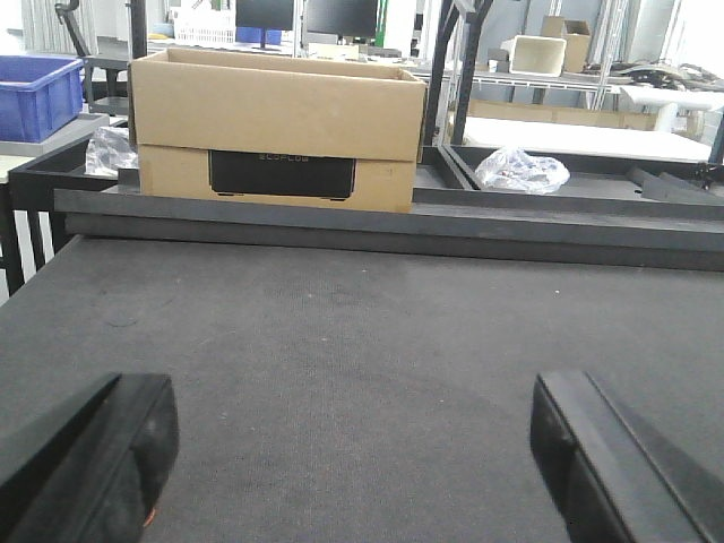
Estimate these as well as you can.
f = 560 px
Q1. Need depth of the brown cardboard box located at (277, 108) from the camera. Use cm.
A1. 87.6 centimetres or so.

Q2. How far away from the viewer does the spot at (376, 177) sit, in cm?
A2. 95.1 centimetres from the camera.

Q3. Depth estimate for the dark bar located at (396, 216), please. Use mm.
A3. It's roughly 939 millimetres from the lens.

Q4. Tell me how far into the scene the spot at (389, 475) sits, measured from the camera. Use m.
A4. It's roughly 0.518 metres from the lens.

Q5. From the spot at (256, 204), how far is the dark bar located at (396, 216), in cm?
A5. Best guess: 23.3 centimetres.

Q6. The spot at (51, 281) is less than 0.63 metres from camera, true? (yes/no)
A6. No.

